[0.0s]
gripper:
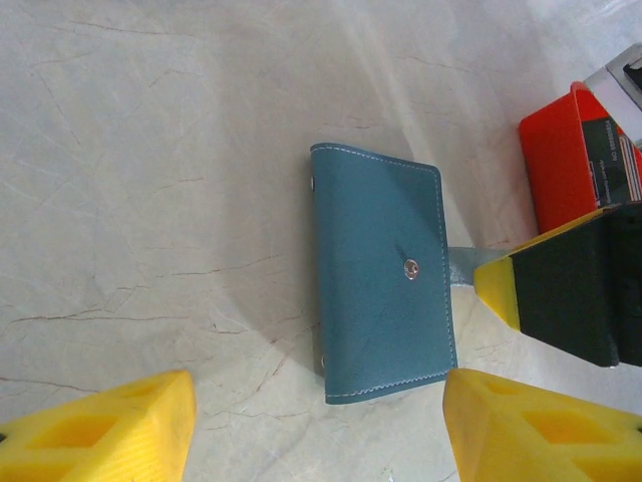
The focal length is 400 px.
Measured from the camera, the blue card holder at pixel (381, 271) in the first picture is 6.7 inches away.
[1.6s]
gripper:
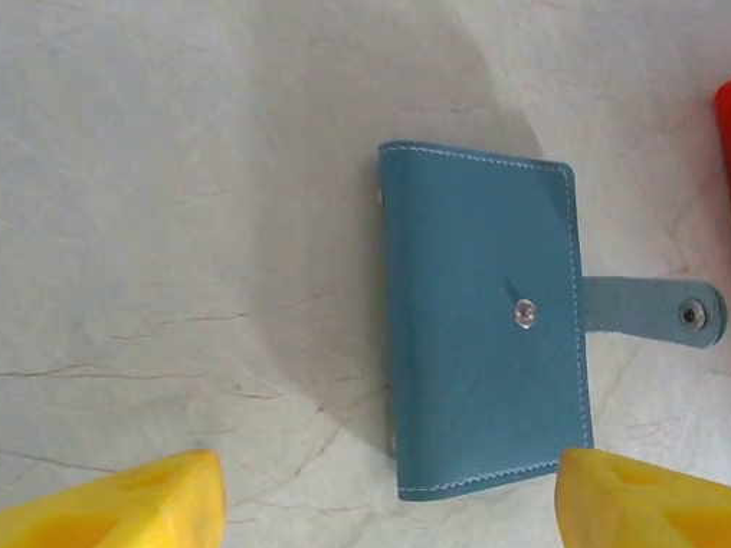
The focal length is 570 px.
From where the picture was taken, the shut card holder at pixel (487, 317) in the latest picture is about 6.9 inches away.
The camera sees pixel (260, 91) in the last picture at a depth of 6.5 inches.
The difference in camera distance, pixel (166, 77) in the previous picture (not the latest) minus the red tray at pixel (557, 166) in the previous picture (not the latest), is -4.2 inches.
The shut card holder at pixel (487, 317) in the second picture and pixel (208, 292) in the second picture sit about 3.3 inches from each other.
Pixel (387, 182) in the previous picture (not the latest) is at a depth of 7.0 inches.
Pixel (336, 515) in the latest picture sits 6.5 inches from the camera.
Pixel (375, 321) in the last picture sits 6.9 inches from the camera.
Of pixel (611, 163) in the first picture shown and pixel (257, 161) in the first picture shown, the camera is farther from pixel (611, 163) in the first picture shown.
